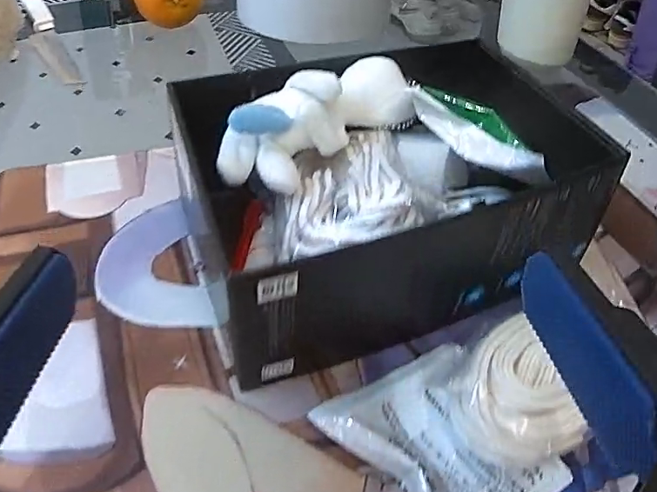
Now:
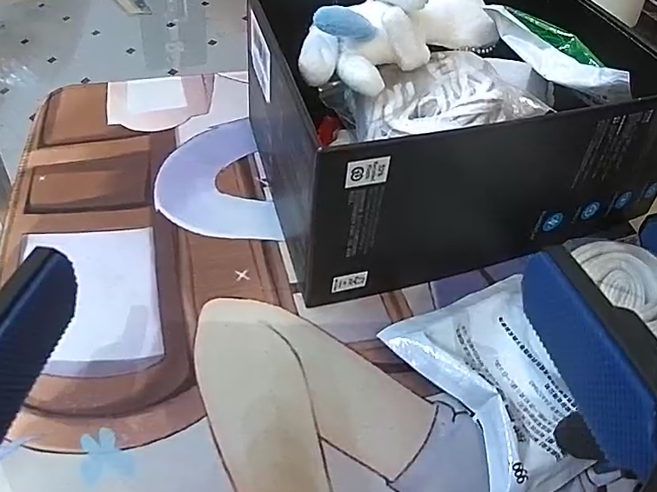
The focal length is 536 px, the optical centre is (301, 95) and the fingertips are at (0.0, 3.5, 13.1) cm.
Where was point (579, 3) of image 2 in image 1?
[501, 65]
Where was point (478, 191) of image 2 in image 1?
[391, 285]
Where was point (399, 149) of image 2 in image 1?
[305, 265]
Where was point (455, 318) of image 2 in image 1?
[380, 395]
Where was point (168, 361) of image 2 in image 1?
[119, 447]
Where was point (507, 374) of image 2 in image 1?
[432, 444]
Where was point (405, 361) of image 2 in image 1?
[333, 439]
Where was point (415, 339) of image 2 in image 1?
[341, 418]
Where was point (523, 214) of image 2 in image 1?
[444, 291]
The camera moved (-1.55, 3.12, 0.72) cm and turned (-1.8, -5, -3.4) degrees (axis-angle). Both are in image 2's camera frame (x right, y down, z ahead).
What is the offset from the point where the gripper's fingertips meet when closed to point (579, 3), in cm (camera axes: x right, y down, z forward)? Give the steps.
Match in image 1: (501, 65)
Lens distortion: too large to triangulate
Depth by eye: about 25.3 cm
Right of the camera: about 14.7 cm
Down from the camera: about -4.9 cm
Offset = (right, down, depth) - fingertips = (14.7, -4.9, 25.3) - (0.0, 3.5, 13.1) = (14.7, -8.4, 12.2) cm
Between the fingers? no
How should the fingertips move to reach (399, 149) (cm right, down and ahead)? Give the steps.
Match in image 1: (305, 265)
Lens distortion: small
Without the rotation = (305, 265) rotated by (1.8, 5, 3.4) degrees = (342, 249)
Parallax in y = 249 - 149 = 100 px
Pixels from centre = 249 - 95 = 154 px
Depth = (focal length * move down - pixels from centre * move ahead) / parallax = (536 * 3.12 - 154 * 0.72) / 100 = (1672.32 - 110.88) / 100 = 1561.44 / 100 = 15.6 cm
Right of the camera = (x - centre x) * depth / focal length = (399 - 301) * 15.6 / 536 = 2.9 cm
Down from the camera = (y - centre y) * depth / focal length = (149 - 95) * 15.6 / 536 = 1.6 cm
Offset = (right, down, depth) - fingertips = (2.9, 1.6, 15.6) - (0.0, 3.5, 13.1) = (2.9, -1.9, 2.5) cm
Between the fingers? no
